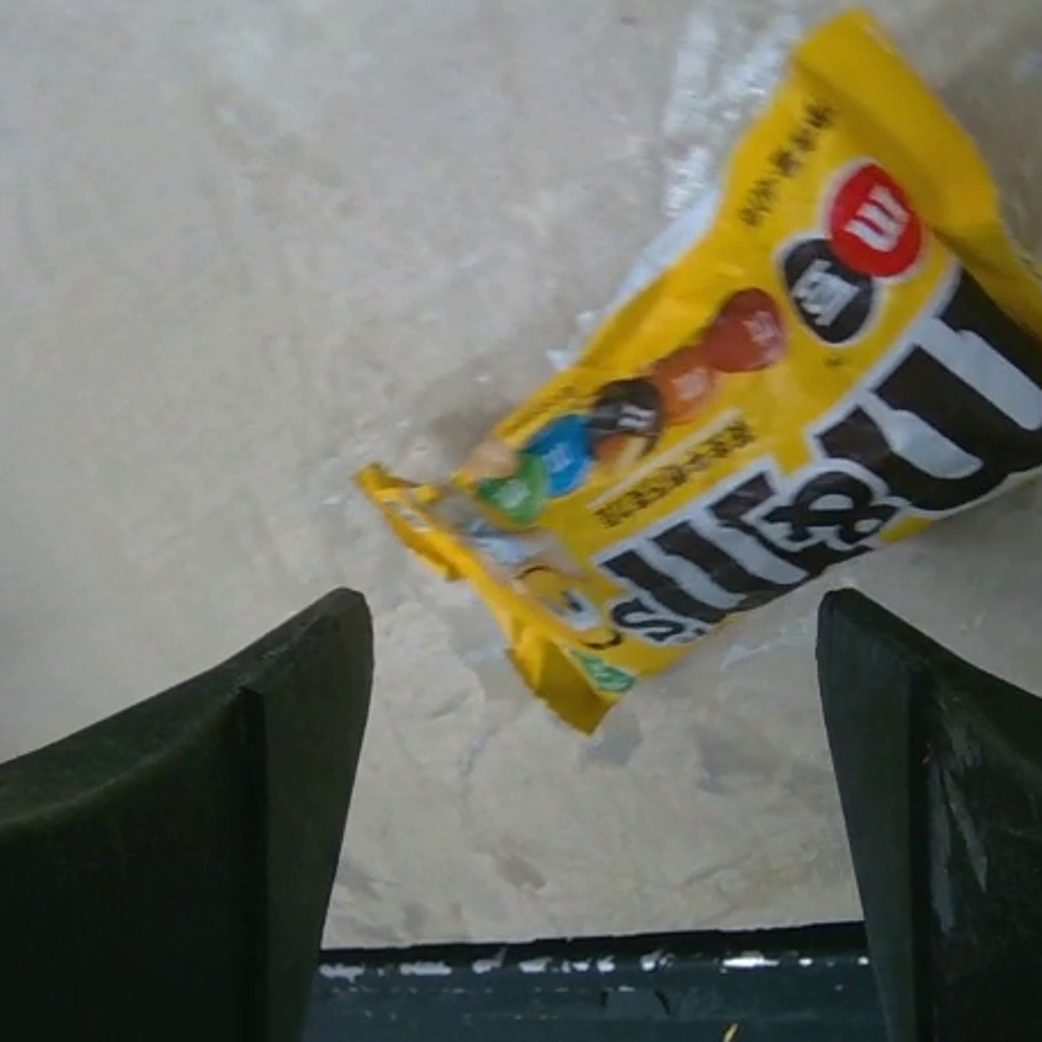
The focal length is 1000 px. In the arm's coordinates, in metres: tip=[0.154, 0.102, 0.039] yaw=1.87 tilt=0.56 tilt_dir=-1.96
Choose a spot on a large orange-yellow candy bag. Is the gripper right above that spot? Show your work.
Large orange-yellow candy bag: at (839, 379)
Where the gripper would land: (605, 595)
Gap right in the image ≈ 0.032 m
Gap up in the image ≈ 0.042 m
Image right, in the arm's axes = (cos(yaw), sin(yaw)) = (cos(1.87), sin(1.87)) = (-0.295, 0.956)
Image up, in the arm's axes = (-sin(yaw), cos(yaw)) = (-0.956, -0.295)
Move = gap right * image right + gap up * image up = 0.032 * (-0.295, 0.956) + 0.042 * (-0.956, -0.295) = (-0.050, 0.018) m
Goal = tip + move = (0.154, 0.102) + (-0.050, 0.018) = (0.104, 0.120) m
Distance to move = sqrt((-0.050)^2 + 0.018^2) = 0.053 m
Lined up (within 0.02 m)? 0.053 >= 0.02, so no
